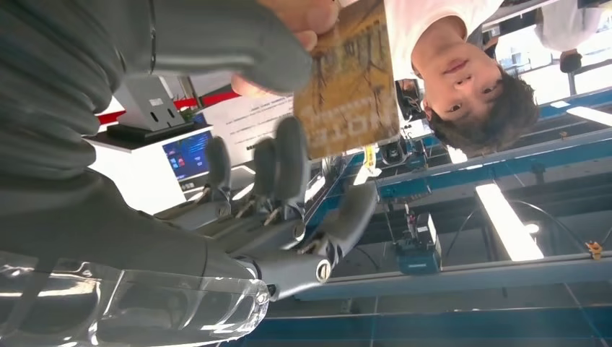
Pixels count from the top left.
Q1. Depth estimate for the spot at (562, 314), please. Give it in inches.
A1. Depth: 60.9 in.

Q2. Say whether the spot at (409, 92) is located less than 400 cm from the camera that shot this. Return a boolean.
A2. True

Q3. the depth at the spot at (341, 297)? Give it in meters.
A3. Depth: 2.402 m.

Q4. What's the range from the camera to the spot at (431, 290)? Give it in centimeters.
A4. Estimated at 209.9 cm.

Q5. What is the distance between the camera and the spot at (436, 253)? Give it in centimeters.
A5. Estimated at 197.1 cm.

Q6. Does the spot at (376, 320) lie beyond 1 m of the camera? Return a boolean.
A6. True

